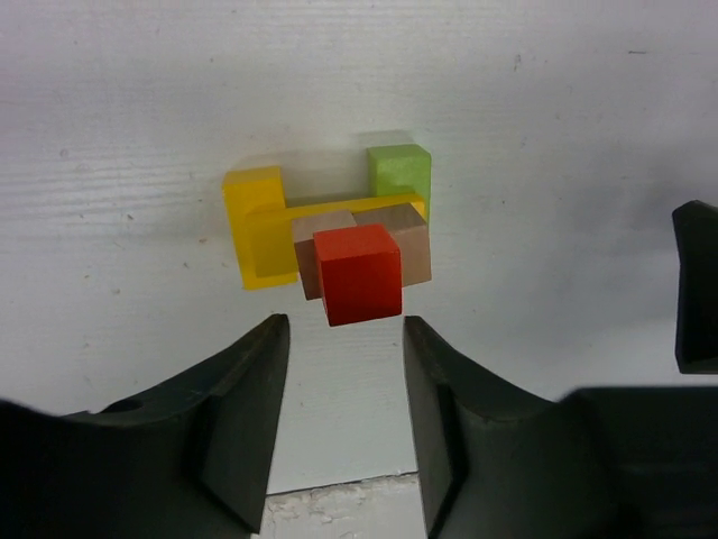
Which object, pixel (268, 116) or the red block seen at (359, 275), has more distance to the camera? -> That would be pixel (268, 116).
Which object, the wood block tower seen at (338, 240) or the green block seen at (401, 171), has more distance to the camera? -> That would be the green block.
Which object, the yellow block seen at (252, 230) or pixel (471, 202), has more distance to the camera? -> That would be pixel (471, 202).
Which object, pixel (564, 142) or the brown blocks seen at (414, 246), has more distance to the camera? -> That would be pixel (564, 142).
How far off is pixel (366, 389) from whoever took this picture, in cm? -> 27.9cm or so.
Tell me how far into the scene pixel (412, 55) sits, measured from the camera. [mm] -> Estimated at 199mm.
